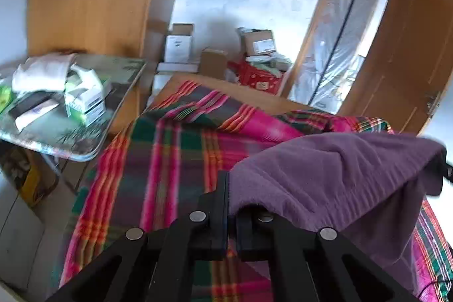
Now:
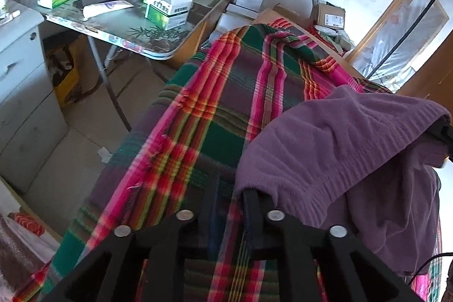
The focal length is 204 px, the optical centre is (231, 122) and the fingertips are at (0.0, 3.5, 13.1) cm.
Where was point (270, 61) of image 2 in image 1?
[163, 150]
